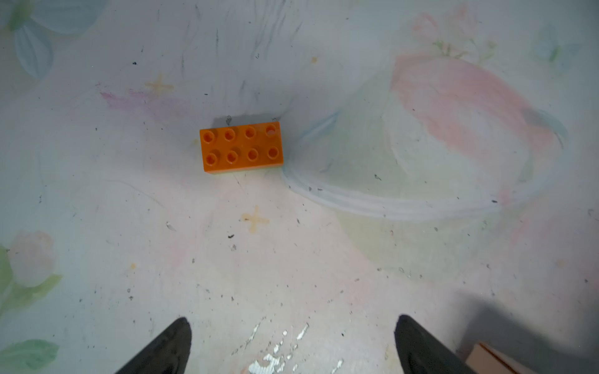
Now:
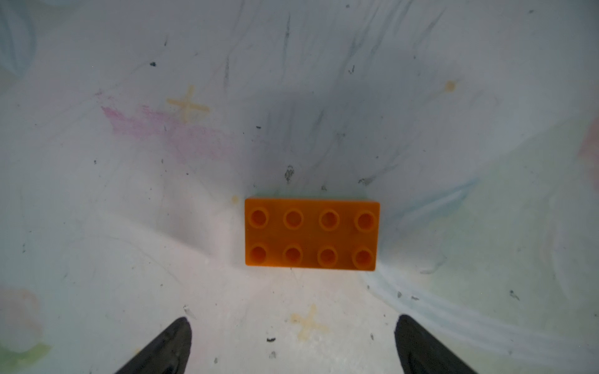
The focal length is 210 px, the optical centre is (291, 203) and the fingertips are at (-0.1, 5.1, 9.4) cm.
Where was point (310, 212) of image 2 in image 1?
[238, 130]
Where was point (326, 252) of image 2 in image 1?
[251, 152]
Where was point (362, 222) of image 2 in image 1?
[269, 131]
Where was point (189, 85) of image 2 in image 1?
[159, 73]
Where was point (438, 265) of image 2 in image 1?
[329, 165]
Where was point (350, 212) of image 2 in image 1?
[261, 127]
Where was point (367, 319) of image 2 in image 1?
[293, 209]
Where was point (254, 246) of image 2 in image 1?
[208, 155]
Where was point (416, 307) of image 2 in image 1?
[322, 195]
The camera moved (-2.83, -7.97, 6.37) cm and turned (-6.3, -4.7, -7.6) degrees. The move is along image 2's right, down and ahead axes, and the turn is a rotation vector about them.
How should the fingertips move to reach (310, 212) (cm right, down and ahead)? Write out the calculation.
In image 1: (238, 130)
Lens distortion: small, but non-square pixels can throw off triangulation
Depth ≈ 10.0 cm
Right of the camera = (x - centre x) · depth / focal length = (310 - 291) · 10.0 / 210 = 0.9 cm
Down from the camera = (y - centre y) · depth / focal length = (212 - 203) · 10.0 / 210 = 0.4 cm
From the fingertips = (right, down, depth) - fingertips = (0.9, 0.4, 10.0) - (-0.1, 5.1, 9.4) = (1.0, -4.7, 0.6) cm
Between the fingers? no
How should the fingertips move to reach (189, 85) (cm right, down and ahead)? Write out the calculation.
In image 1: (159, 73)
Lens distortion: small, but non-square pixels can throw off triangulation
Depth ≈ 11.6 cm
Right of the camera ≈ -5.7 cm
Down from the camera ≈ -6.1 cm
From the fingertips = (right, down, depth) - fingertips = (-5.7, -6.1, 11.6) - (-0.1, 5.1, 9.4) = (-5.6, -11.2, 2.2) cm
Between the fingers? no
